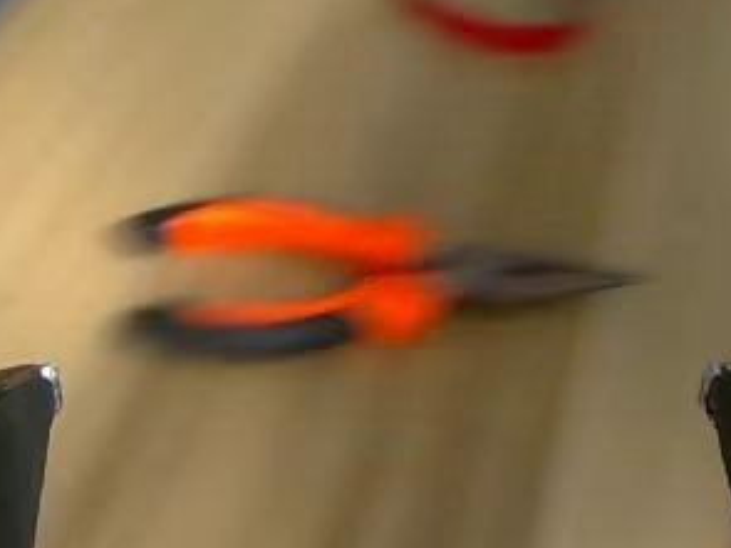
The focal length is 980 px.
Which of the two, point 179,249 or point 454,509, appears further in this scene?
point 179,249

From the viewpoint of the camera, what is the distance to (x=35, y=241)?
29.1cm

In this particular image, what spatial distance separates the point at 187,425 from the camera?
0.865 ft

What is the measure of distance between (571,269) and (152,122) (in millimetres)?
148

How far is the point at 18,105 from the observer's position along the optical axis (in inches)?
12.77

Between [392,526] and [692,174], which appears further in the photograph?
[692,174]

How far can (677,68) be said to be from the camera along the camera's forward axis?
0.408 meters

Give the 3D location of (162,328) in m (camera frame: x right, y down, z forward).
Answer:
(-0.058, 0.016, 0.277)

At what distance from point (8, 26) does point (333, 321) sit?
0.169 metres

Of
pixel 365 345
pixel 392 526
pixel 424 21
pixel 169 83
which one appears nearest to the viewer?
pixel 392 526

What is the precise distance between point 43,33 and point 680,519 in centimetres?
26.6

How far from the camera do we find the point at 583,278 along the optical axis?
0.321 metres

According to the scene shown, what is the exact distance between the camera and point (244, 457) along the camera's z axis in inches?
10.26

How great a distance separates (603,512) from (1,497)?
0.215 metres

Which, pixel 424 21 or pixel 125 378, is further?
pixel 424 21

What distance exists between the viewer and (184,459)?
257mm

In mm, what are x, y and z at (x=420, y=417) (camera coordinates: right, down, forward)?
(15, 41, 279)

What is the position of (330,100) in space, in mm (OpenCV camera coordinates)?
(-13, -62, 356)

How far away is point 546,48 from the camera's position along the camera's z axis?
15.71 inches

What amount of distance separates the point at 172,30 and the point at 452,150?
0.370ft

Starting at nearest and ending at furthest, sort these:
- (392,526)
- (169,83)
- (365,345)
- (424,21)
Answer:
1. (392,526)
2. (365,345)
3. (169,83)
4. (424,21)

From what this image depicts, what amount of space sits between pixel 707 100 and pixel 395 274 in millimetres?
172

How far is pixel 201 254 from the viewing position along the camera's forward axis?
30.1cm
